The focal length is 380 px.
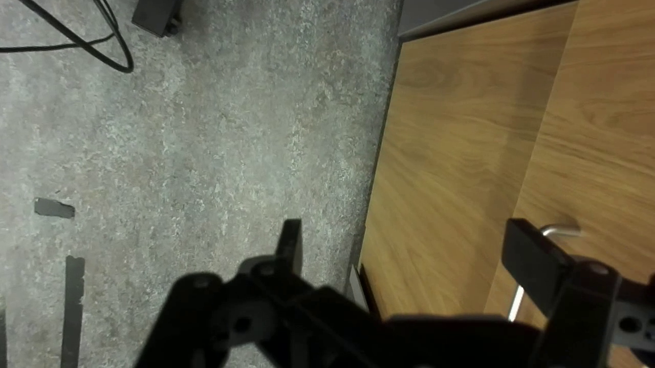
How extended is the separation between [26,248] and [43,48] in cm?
53.7

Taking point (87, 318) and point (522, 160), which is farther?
point (87, 318)

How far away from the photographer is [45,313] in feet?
3.56

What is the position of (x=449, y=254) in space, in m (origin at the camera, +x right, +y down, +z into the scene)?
(0.161, 0.094, 0.501)

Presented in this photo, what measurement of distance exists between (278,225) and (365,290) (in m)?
0.33

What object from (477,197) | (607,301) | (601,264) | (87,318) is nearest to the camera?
(607,301)

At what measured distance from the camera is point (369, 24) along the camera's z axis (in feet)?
3.09

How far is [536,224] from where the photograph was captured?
329 millimetres

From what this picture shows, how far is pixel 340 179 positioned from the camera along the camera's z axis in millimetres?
1058

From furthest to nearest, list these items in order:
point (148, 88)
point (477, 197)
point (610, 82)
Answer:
point (148, 88) > point (477, 197) > point (610, 82)

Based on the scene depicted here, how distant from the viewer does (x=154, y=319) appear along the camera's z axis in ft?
3.73

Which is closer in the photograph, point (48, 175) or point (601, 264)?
point (601, 264)

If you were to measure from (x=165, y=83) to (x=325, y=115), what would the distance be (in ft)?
1.34

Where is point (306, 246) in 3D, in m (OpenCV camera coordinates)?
(-0.065, 0.184, 1.113)

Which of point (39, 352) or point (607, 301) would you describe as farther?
point (39, 352)

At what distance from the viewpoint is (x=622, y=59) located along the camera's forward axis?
0.845 ft

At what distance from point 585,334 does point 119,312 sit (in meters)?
1.28

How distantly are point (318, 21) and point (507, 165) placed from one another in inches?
27.23

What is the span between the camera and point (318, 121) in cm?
100.4

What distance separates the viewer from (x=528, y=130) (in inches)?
14.46

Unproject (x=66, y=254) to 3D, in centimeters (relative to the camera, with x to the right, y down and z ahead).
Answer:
(-72.8, 19.5, 104.2)

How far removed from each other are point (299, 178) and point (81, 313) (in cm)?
75.4

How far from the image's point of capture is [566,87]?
1.014 ft
